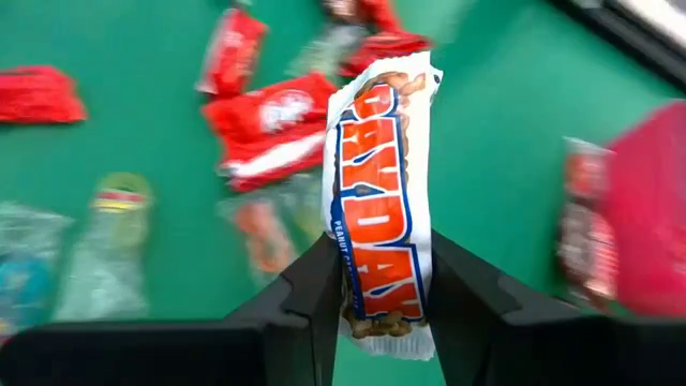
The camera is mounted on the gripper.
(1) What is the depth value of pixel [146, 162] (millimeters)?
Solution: 216mm
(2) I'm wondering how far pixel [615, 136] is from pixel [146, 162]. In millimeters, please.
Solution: 448mm
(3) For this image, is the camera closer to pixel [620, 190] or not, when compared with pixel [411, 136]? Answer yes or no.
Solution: No
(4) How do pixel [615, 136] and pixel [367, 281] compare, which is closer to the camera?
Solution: Pixel [367, 281]
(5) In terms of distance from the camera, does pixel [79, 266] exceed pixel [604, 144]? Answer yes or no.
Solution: No
